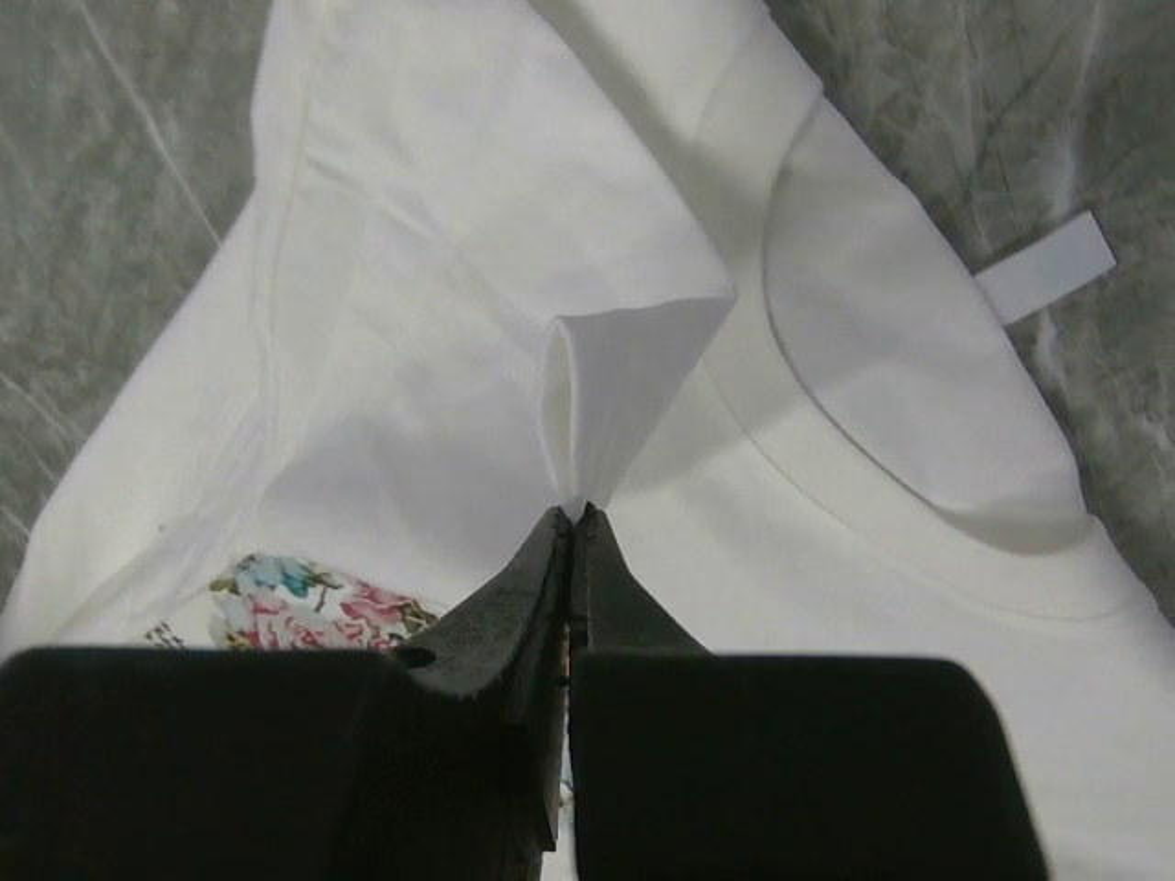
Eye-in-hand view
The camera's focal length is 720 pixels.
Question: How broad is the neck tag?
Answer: 0.014 m

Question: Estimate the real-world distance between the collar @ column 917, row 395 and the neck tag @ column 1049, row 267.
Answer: 0.043 m

